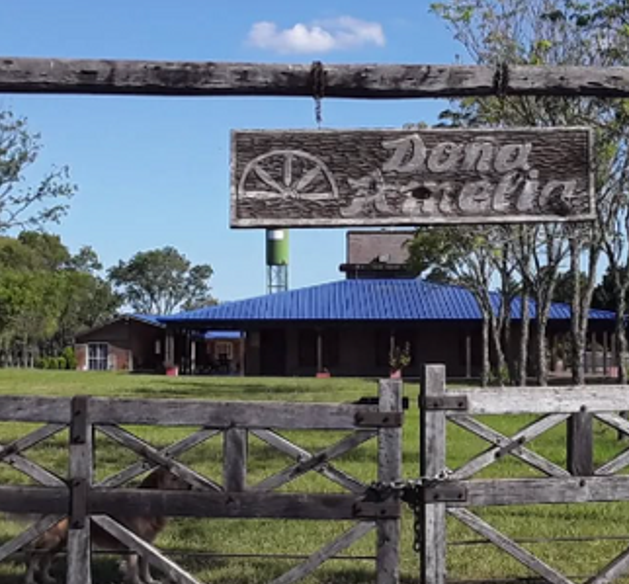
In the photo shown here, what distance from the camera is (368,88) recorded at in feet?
16.8

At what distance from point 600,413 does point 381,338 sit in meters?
50.1

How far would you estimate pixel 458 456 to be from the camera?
58.5 feet

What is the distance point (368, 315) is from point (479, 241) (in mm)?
20469

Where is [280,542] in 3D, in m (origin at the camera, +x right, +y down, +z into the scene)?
(-0.31, 2.34, 10.02)

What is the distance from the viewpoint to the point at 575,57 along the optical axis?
880 inches

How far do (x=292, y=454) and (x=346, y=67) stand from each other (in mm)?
1850

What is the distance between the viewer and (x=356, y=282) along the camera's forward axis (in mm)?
58985

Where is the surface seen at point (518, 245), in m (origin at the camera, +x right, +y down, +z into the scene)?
(5.64, -1.30, 29.18)

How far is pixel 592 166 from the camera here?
5.00m

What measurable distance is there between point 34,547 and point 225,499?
435cm

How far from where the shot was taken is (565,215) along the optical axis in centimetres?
490

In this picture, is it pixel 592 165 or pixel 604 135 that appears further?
pixel 604 135

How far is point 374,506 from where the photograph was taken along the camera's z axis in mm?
4833

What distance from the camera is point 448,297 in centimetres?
5531

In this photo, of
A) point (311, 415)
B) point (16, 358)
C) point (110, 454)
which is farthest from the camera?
point (16, 358)

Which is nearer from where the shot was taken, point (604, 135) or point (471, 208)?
point (471, 208)

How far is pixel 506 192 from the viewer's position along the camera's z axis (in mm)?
4907

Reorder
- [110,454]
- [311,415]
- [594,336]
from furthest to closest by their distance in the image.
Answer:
1. [594,336]
2. [110,454]
3. [311,415]

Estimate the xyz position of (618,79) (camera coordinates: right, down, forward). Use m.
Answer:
(1.48, -1.04, 5.14)

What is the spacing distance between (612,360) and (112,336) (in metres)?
31.8

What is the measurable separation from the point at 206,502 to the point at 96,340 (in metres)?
66.0

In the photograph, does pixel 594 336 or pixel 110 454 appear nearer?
pixel 110 454
